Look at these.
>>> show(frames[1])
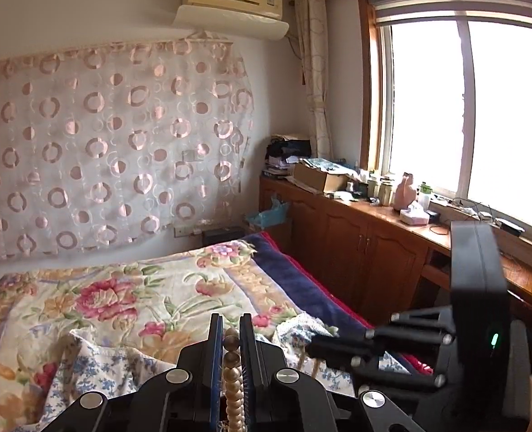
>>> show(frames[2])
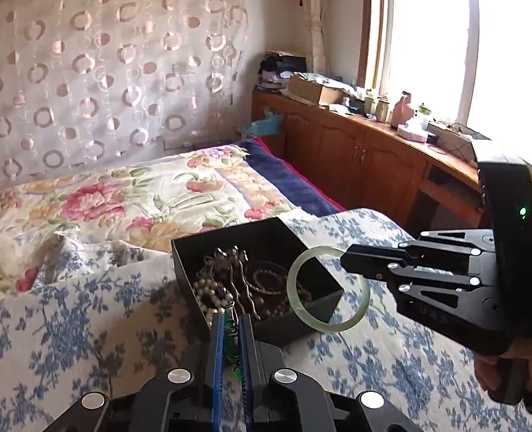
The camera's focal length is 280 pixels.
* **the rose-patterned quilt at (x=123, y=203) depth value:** 1.0 meters
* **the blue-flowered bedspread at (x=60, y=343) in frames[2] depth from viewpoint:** 0.2 meters
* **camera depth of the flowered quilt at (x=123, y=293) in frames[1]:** 1.0 meters
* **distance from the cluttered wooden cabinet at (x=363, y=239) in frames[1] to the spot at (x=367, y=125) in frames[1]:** 0.9 meters
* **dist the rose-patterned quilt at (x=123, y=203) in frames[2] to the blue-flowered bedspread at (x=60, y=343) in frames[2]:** 0.8 meters
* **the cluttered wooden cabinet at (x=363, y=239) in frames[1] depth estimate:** 1.5 meters
